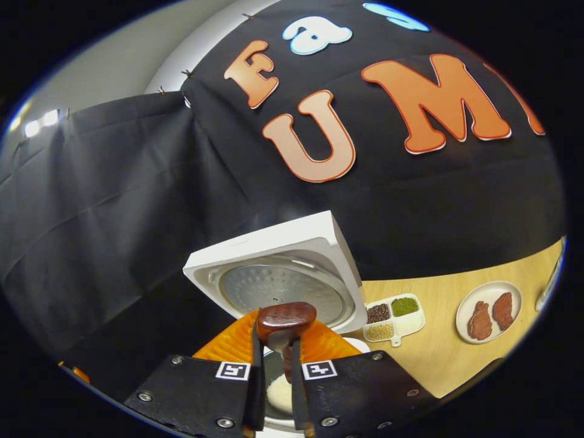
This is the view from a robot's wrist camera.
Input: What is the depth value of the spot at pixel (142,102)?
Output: About 62.5 centimetres
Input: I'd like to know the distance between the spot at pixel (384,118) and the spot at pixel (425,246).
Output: About 45.3 centimetres
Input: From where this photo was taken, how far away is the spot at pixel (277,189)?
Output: About 78.8 centimetres
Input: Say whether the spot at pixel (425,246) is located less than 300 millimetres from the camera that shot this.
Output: No
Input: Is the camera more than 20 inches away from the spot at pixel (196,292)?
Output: Yes
